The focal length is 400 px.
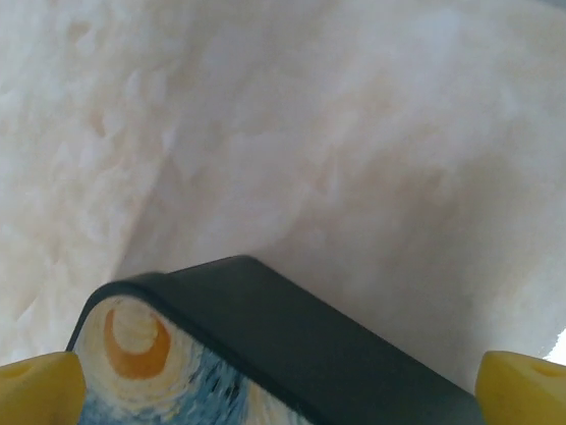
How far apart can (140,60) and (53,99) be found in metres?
0.06

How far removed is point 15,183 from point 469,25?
0.739 feet

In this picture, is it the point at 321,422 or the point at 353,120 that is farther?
the point at 353,120

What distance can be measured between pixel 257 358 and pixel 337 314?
6.4 cm

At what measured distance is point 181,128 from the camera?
0.584 ft

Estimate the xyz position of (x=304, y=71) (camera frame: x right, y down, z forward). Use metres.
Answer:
(0.009, -0.056, 0.160)

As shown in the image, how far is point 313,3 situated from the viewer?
0.519 ft

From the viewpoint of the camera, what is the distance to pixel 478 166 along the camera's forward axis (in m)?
0.14

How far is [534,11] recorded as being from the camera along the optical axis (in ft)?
0.44

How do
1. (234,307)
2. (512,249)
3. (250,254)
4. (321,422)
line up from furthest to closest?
(250,254) → (512,249) → (234,307) → (321,422)

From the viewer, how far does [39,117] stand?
205 millimetres

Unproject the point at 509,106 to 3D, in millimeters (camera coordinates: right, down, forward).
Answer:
(77, -36, 137)

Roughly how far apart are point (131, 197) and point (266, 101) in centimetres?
7.8

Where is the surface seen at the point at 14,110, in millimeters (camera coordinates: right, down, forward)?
(-143, -54, 210)

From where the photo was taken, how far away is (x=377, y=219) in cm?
15.1

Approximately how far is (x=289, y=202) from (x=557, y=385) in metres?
0.11

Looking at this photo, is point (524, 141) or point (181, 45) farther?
point (181, 45)

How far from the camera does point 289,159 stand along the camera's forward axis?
0.532 ft

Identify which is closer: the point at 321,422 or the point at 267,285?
the point at 321,422

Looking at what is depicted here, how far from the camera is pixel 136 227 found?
0.19m

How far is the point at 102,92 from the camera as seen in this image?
0.19 metres

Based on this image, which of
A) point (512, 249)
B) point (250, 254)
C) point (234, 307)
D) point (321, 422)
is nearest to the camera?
point (321, 422)

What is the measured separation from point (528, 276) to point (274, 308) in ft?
0.29
